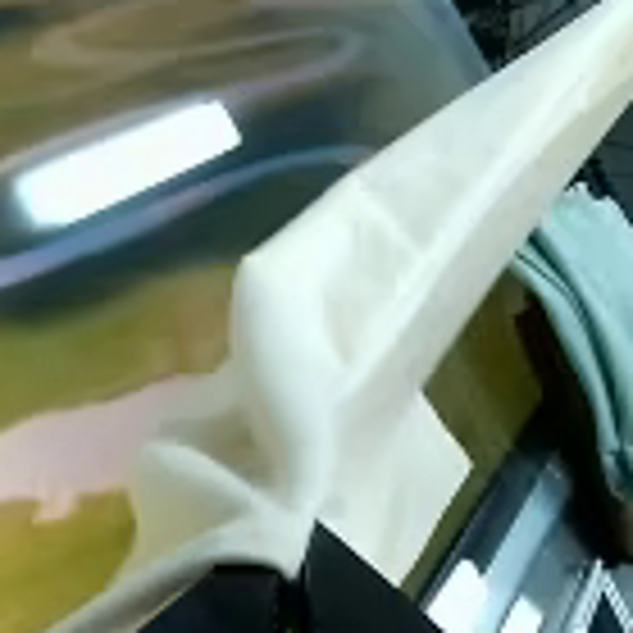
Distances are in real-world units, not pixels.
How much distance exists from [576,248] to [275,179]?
1.181 ft

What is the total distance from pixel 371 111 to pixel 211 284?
33.3 cm

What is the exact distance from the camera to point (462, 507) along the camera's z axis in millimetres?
889

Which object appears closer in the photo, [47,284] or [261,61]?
[47,284]

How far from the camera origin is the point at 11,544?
517 millimetres

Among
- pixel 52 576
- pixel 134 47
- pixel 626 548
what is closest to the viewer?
pixel 52 576

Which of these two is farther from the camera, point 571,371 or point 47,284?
point 571,371

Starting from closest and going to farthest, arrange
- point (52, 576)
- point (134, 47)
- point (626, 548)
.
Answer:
point (52, 576), point (134, 47), point (626, 548)

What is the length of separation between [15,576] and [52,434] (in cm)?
7.4

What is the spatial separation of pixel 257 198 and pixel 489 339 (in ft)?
1.063

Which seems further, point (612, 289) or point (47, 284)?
point (612, 289)

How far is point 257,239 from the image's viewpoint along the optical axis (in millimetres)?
766

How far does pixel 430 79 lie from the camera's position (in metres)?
1.089

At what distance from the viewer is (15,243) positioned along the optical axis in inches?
23.47

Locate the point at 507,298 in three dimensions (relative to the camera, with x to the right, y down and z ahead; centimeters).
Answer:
(18.2, -1.7, 105.0)

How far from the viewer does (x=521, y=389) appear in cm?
102.9

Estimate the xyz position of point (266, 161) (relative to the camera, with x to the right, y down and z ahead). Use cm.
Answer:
(-3.7, -11.4, 81.7)

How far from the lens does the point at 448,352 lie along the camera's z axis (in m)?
0.956

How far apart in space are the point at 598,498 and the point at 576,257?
0.753 feet

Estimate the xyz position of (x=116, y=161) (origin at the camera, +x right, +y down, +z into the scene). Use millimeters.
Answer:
(-124, -96, 684)

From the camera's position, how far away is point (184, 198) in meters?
0.726

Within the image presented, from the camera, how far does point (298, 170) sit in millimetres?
844

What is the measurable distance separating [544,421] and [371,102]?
0.338 meters
